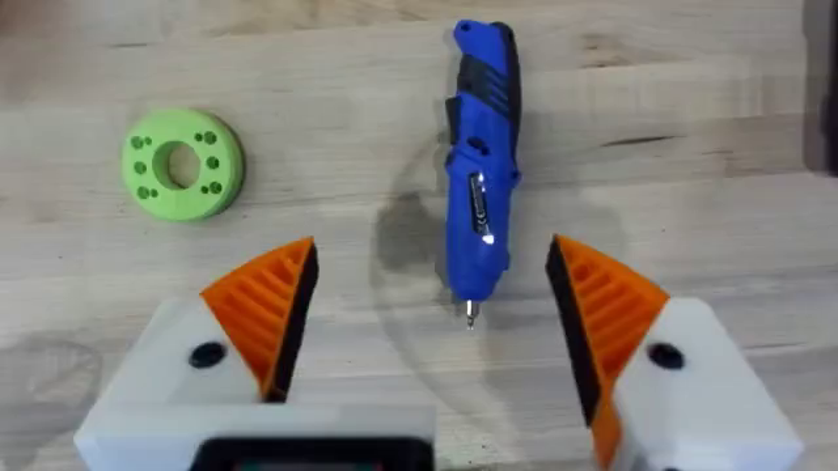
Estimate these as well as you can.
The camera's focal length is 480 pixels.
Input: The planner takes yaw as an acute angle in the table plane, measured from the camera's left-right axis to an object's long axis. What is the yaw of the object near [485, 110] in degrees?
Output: 90
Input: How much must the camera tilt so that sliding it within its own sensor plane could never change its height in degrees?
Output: 7
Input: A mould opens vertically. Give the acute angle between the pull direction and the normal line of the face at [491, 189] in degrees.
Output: 20
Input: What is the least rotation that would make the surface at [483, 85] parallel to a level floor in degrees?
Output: 7
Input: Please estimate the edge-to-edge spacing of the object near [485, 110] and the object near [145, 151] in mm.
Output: 159
